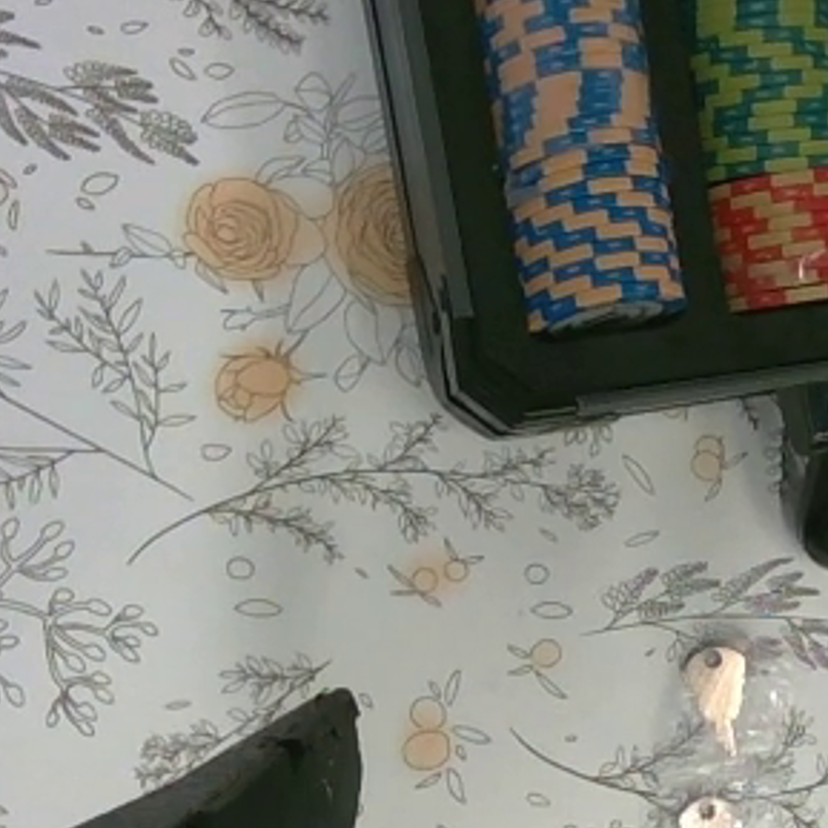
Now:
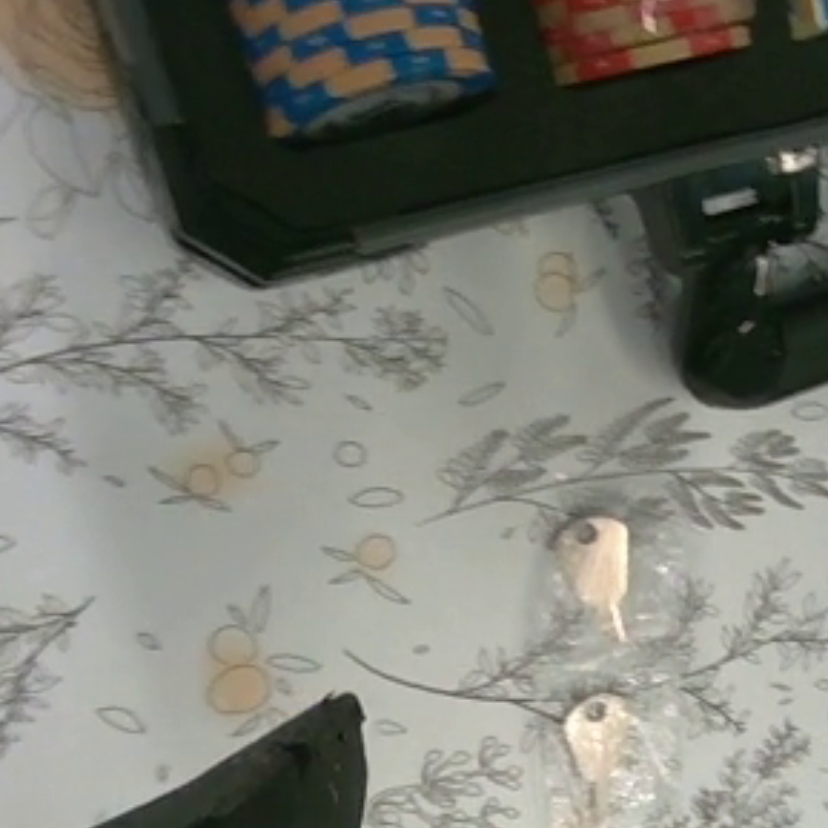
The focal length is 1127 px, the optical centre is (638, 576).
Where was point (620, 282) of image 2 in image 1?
[757, 463]
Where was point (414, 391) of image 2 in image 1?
[590, 530]
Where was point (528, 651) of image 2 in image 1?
[656, 752]
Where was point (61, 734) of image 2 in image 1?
hidden
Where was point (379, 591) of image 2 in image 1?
[544, 685]
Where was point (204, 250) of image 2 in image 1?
[468, 405]
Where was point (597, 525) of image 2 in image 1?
[722, 654]
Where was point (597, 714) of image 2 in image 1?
[707, 813]
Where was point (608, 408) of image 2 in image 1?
[739, 561]
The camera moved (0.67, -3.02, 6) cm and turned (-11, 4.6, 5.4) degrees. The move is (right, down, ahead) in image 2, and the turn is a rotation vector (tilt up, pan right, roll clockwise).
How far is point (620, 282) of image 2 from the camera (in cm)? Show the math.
Match in image 1: (757, 463)
Lens distortion: small
Without the rotation = (757, 463) rotated by (11, -4.6, -5.4) degrees = (647, 232)
Shift in y = 232 - 282 = -50 px
Pixels from centre = 232 - 576 = -344 px
Depth = (focal length * move down - pixels from centre * move ahead) / shift = (1127 * (-3.02) - (-344) * 6) / (-50) = (-3403.54 - (-2064)) / (-50) = -1339.54 / (-50) = 26.8 cm
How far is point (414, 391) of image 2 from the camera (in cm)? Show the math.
Match in image 1: (590, 530)
Lens distortion: small
Without the rotation = (590, 530) rotated by (11, -4.6, -5.4) degrees = (481, 317)
Shift in y = 317 - 391 = -74 px
Pixels from centre = 317 - 576 = -259 px
Depth = (focal length * move down - pixels from centre * move ahead) / shift = (1127 * (-3.02) - (-259) * 6) / (-74) = (-3403.54 - (-1554)) / (-74) = -1849.54 / (-74) = 25.0 cm
